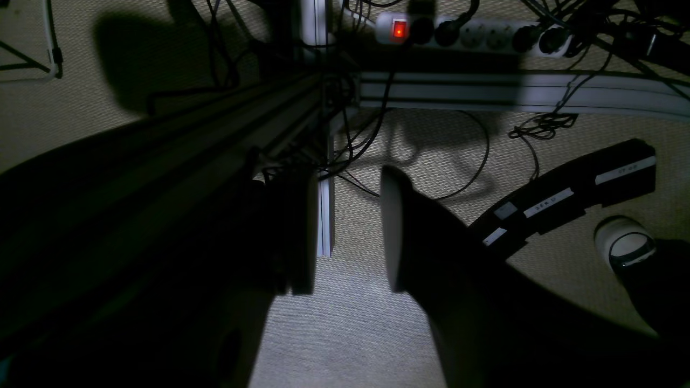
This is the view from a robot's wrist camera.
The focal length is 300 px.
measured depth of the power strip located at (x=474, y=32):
49.1 centimetres.
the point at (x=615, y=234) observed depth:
62.6 centimetres.
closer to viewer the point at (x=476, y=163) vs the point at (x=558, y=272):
The point at (x=476, y=163).
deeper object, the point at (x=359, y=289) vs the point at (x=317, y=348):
The point at (x=317, y=348).
